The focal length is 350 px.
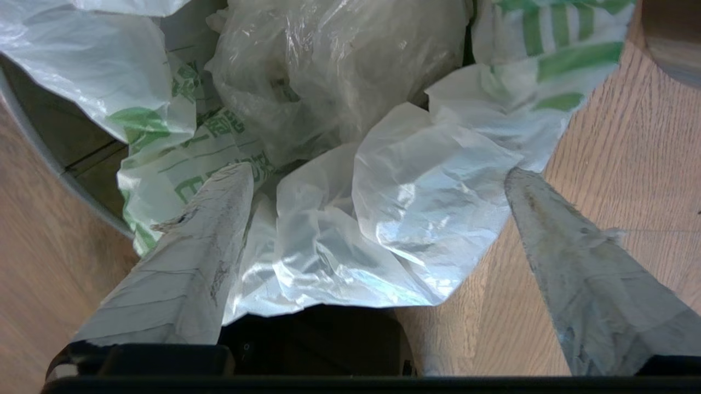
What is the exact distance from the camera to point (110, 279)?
68.8 cm

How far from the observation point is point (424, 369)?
0.695m

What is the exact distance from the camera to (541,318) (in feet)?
1.867
